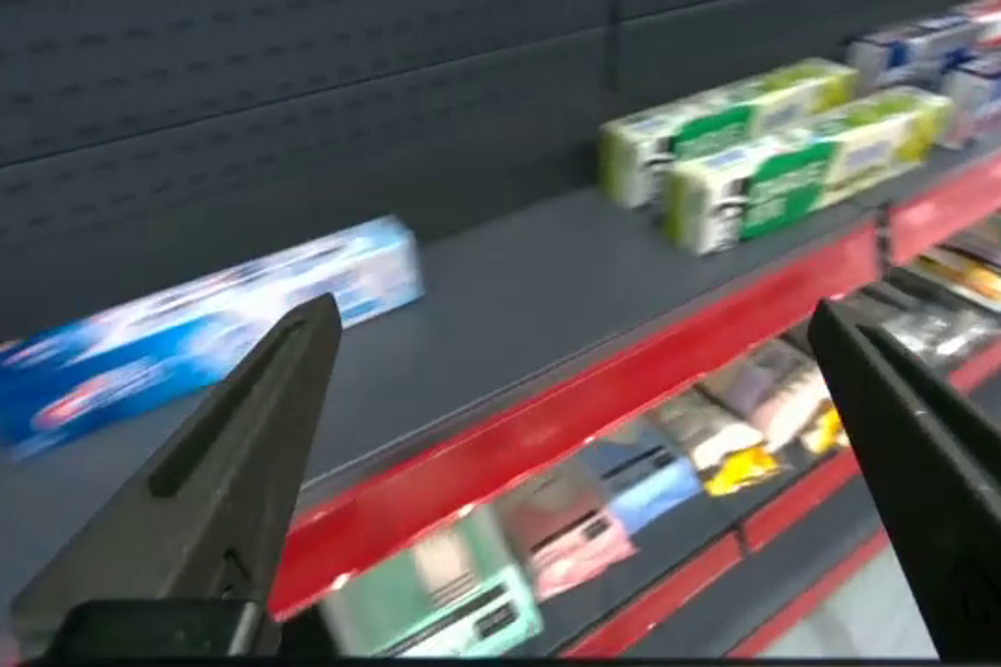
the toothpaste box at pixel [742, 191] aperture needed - 0.06 m.
